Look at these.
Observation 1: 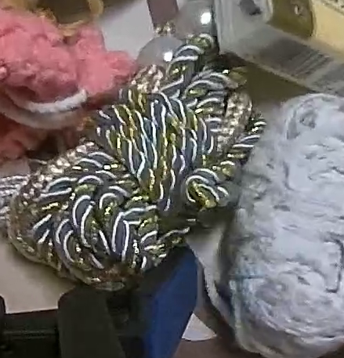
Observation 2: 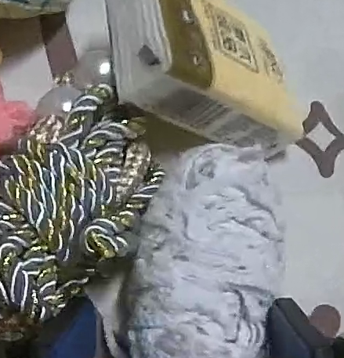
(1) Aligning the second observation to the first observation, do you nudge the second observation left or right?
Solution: right
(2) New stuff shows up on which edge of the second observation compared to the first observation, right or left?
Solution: right
